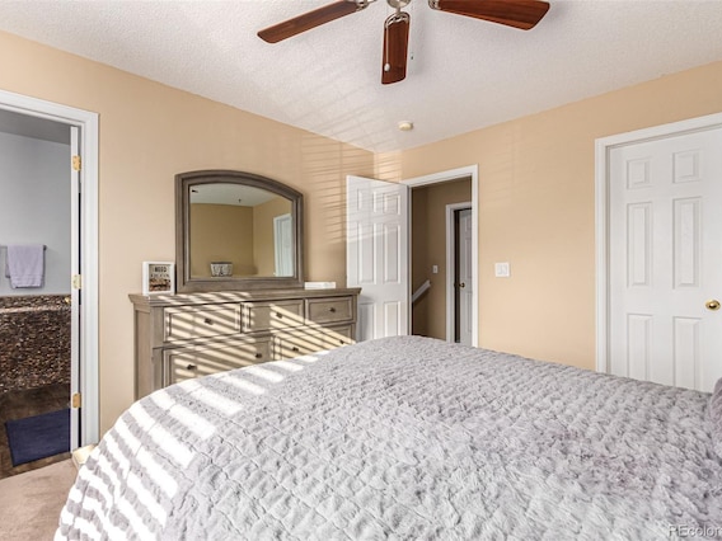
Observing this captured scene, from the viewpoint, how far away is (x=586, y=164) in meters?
2.95

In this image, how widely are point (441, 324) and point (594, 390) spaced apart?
402 centimetres

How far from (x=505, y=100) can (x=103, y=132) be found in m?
2.88

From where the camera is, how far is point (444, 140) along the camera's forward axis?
3.81m

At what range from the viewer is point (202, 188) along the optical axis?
278 cm

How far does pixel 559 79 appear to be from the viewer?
2649 millimetres

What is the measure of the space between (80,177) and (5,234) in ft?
6.82

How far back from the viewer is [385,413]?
1012 millimetres

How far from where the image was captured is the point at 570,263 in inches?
119

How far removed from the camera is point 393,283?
4061 millimetres

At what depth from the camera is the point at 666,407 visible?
1117 mm

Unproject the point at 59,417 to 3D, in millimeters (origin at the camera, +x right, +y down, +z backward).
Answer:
(-2364, 1149, -2809)

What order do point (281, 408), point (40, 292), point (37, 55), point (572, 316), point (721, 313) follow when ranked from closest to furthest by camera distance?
point (281, 408), point (37, 55), point (721, 313), point (572, 316), point (40, 292)

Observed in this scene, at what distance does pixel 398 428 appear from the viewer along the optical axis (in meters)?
0.92

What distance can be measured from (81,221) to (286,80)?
5.33 ft

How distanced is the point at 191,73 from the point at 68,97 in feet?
2.44

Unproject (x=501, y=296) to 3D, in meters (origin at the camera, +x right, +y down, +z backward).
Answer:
(1.26, 0.24, -3.44)

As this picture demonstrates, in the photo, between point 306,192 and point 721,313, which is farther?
point 306,192

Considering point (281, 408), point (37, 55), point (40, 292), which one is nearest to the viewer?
point (281, 408)

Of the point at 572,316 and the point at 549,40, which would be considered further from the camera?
the point at 572,316

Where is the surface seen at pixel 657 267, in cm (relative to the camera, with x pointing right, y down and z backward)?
(207, -2, -272)

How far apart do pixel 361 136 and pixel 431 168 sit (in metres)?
0.81

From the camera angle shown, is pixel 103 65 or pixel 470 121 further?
pixel 470 121
